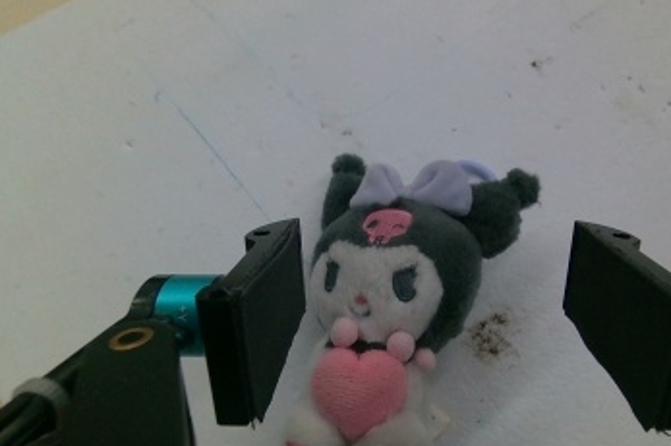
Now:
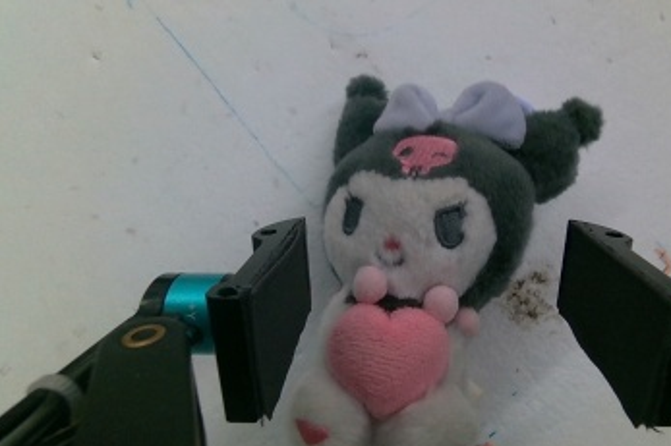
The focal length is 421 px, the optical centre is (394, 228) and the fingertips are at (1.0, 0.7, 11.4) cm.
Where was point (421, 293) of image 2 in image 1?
[385, 338]
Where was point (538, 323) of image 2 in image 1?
[499, 359]
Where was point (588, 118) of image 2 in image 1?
[526, 186]
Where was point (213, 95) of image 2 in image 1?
[224, 172]
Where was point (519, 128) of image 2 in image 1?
[465, 199]
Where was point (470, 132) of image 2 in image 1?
[425, 204]
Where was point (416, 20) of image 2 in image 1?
[392, 100]
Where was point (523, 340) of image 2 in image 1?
[486, 374]
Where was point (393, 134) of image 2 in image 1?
[364, 208]
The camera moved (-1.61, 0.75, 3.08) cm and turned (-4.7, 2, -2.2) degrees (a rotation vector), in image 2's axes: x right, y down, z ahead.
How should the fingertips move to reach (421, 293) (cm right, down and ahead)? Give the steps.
In image 1: (385, 338)
Lens distortion: small
Without the rotation = (385, 338) rotated by (4.7, -2, 2.2) degrees = (367, 301)
Parallax in x = 367 - 421 = -54 px
Pixels from centre = 367 - 394 = -27 px
Depth = (focal length * move right - pixels from centre * move ahead) / parallax = (421 * (-1.61) - (-27) * 3.08) / (-54) = (-677.81 - (-83.16)) / (-54) = -594.65 / (-54) = 11.0 cm
Right of the camera = (x - centre x) * depth / focal length = (421 - 394) * 11.0 / 421 = 0.7 cm
Down from the camera = (y - centre y) * depth / focal length = (293 - 228) * 11.0 / 421 = 1.7 cm
Offset = (right, down, depth) - fingertips = (0.7, 1.7, 11.0) - (1.0, 0.7, 11.4) = (-0.3, 1.0, -0.4) cm
If I closed now, would that point be between the fingertips? yes
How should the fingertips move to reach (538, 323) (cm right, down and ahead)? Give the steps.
In image 1: (499, 359)
Lens distortion: small
Without the rotation = (499, 359) rotated by (4.7, -2, 2.2) degrees = (477, 325)
Parallax in x = 477 - 538 = -61 px
Pixels from centre = 477 - 394 = 83 px
Depth = (focal length * move right - pixels from centre * move ahead) / parallax = (421 * (-1.61) - 83 * 3.08) / (-61) = (-677.81 - 255.64) / (-61) = -933.45 / (-61) = 15.3 cm
Right of the camera = (x - centre x) * depth / focal length = (538 - 394) * 15.3 / 421 = 5.2 cm
Down from the camera = (y - centre y) * depth / focal length = (323 - 228) * 15.3 / 421 = 3.5 cm
Offset = (right, down, depth) - fingertips = (5.2, 3.5, 15.3) - (1.0, 0.7, 11.4) = (4.2, 2.8, 3.9) cm
If I closed now, would that point be between the fingertips? no
